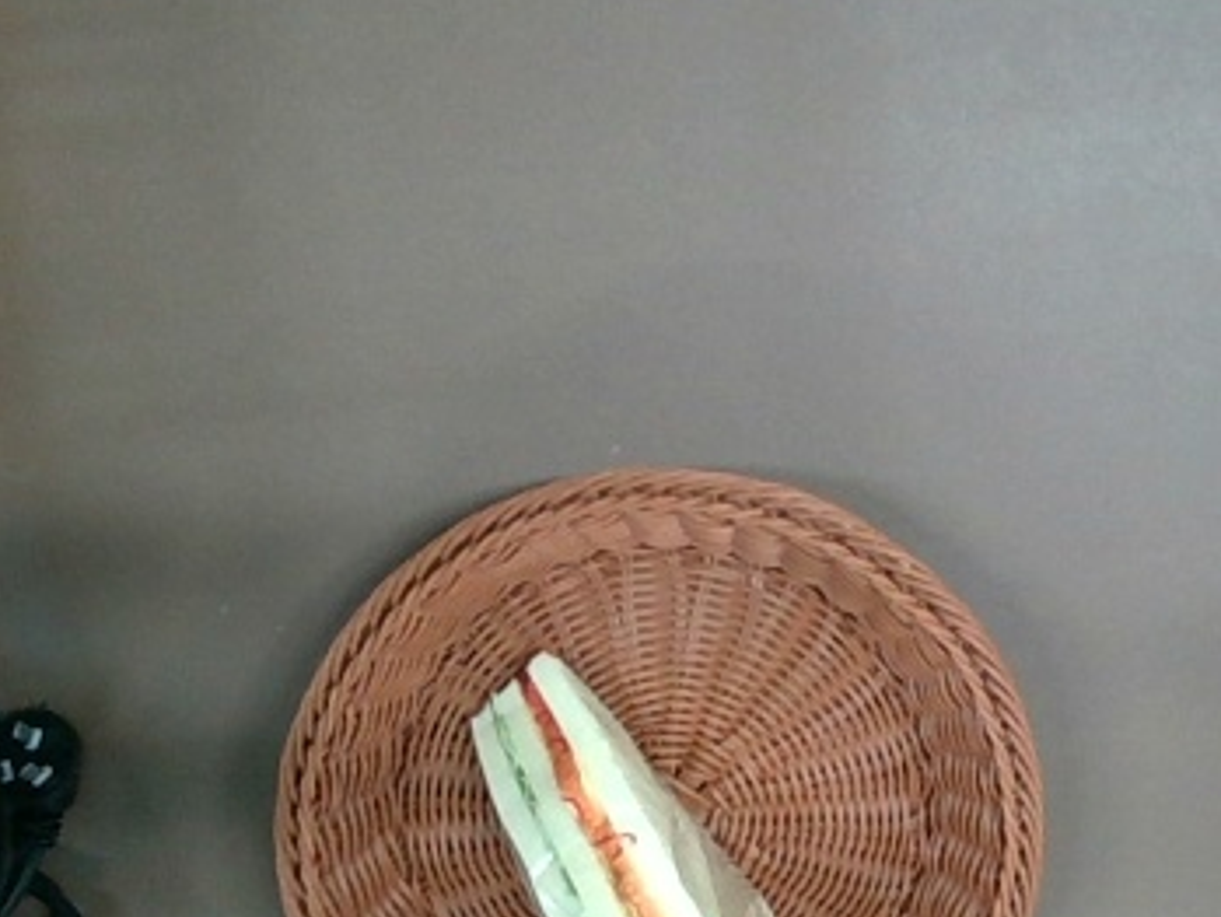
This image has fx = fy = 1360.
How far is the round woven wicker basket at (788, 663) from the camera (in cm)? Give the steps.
Actual span ≈ 29.0 cm
Opposite edges: (278, 827), (1040, 827)
Apparent span = 1040 − 278 = 762 px
Depth = focal length × actual span / apparent span = 1360 × 29.0 / 762 = 51.8 cm
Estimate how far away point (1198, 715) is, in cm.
58.6
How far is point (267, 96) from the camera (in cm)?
51.2
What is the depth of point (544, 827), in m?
0.49
